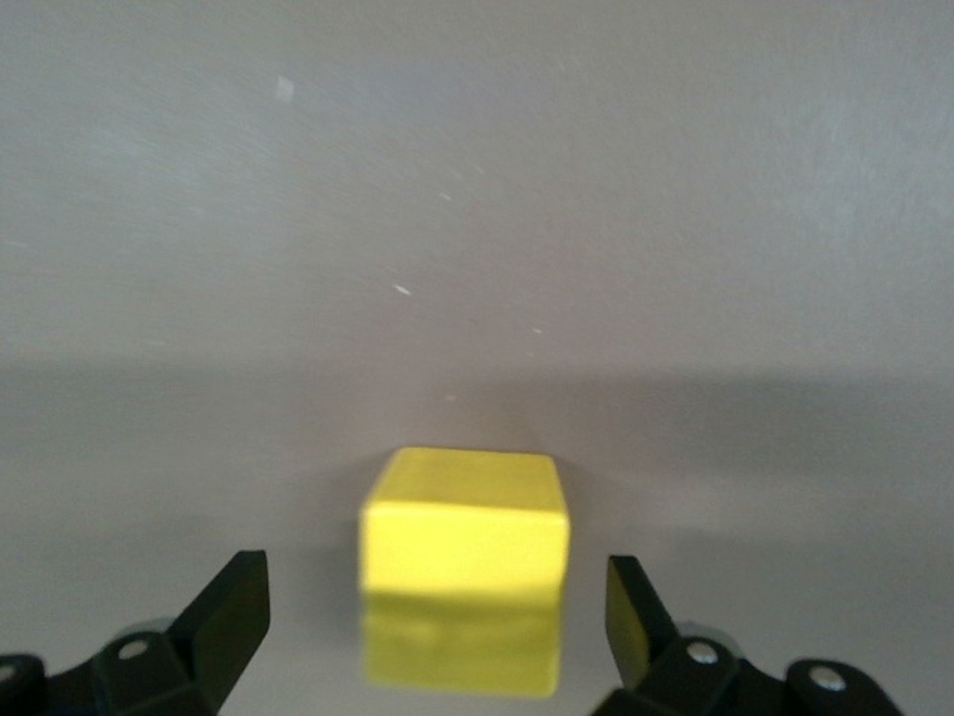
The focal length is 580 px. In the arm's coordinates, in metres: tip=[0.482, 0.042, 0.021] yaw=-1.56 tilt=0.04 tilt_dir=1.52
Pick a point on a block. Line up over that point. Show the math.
Block: at (464, 539)
Where the gripper would land: (442, 570)
Offset right in the image ≈ 0.008 m
Offset up in the image ≈ 0.021 m
Image right, in the arm's axes = (cos(yaw), sin(yaw)) = (cos(-1.56), sin(-1.56)) = (0.011, -1.000)
Image up, in the arm's axes = (-sin(yaw), cos(yaw)) = (1.000, 0.011)
Move = offset right × image right + offset up × image up = 0.008 × (0.011, -1.000) + 0.021 × (1.000, 0.011) = (0.021, -0.008) m
New position = tip + move = (0.482, 0.042) + (0.021, -0.008) = (0.503, 0.034) m
Distance to move = √(0.021² + (-0.008)²) = 0.022 m
Lined up before moving (within 0.02 m)? 0.022 ≥ 0.02, so no
